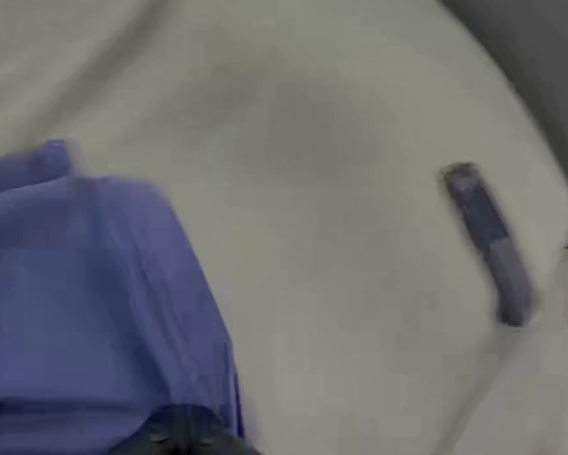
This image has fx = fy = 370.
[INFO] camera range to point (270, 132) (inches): 8.6
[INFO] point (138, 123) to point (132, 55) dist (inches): 2.1
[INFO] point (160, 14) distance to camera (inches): 8.7
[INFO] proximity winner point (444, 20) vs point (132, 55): point (132, 55)
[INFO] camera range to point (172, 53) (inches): 8.1
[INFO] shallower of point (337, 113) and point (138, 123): point (138, 123)
